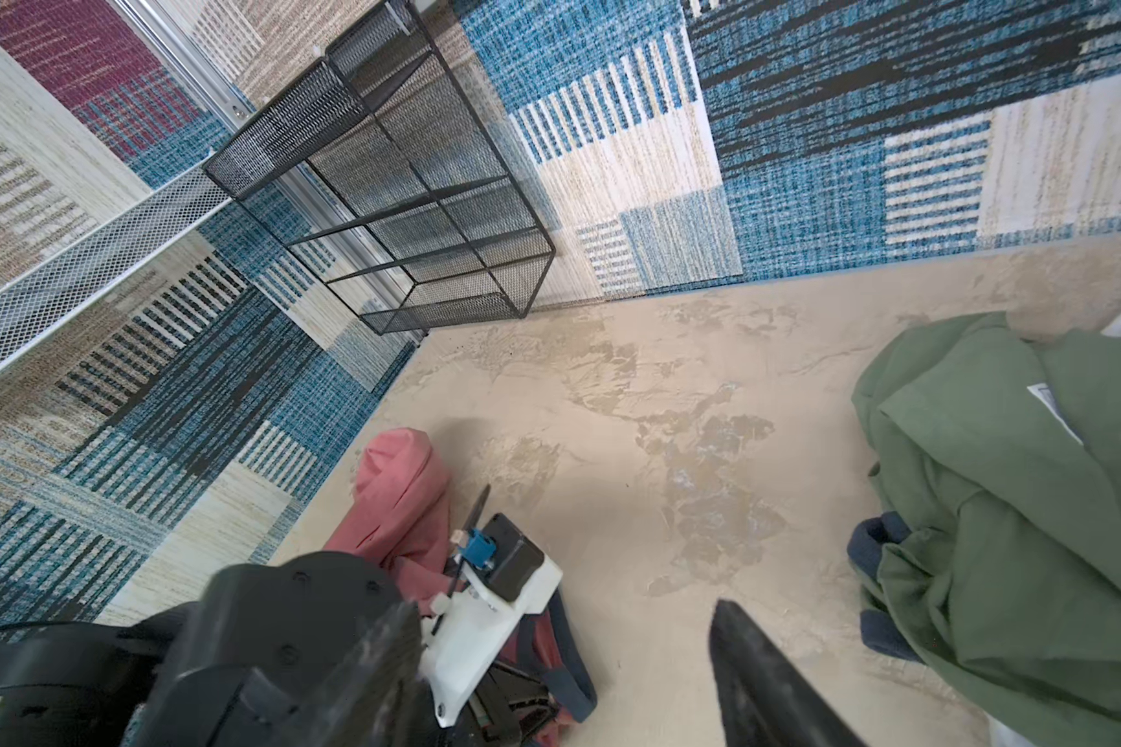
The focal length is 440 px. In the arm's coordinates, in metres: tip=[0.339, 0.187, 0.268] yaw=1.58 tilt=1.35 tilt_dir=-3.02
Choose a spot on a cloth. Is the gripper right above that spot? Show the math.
Cloth: at (391, 529)
Where the gripper would land: below the image
Gap right in the image ≈ -0.291 m
Gap up in the image ≈ 0.212 m
Image right, in the arm's axes = (cos(yaw), sin(yaw)) = (cos(1.58), sin(1.58)) = (-0.009, 1.000)
Image up, in the arm's axes = (-sin(yaw), cos(yaw)) = (-1.000, -0.009)
Move = gap right × image right + gap up × image up = -0.291 × (-0.009, 1.000) + 0.212 × (-1.000, -0.009) = (-0.209, -0.293) m
New position = tip + move = (0.339, 0.187) + (-0.209, -0.293) = (0.130, -0.106) m
Distance to move = √((-0.209)² + (-0.293)²) = 0.360 m
Lined up (within 0.02 m)? 0.360 ≥ 0.02, so no
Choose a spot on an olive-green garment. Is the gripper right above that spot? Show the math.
Olive-green garment: at (1034, 580)
Where the gripper would land: below the image
Gap right in the image ≈ 0.140 m
Gap up in the image ≈ 0.046 m
Image right, in the arm's axes = (cos(yaw), sin(yaw)) = (cos(1.58), sin(1.58)) = (-0.009, 1.000)
Image up, in the arm's axes = (-sin(yaw), cos(yaw)) = (-1.000, -0.009)
Move = gap right × image right + gap up × image up = 0.140 × (-0.009, 1.000) + 0.046 × (-1.000, -0.009) = (-0.047, 0.140) m
New position = tip + move = (0.339, 0.187) + (-0.047, 0.140) = (0.292, 0.327) m
Distance to move = √((-0.047)² + 0.140²) = 0.148 m
Lined up (within 0.02 m)? 0.148 ≥ 0.02, so no
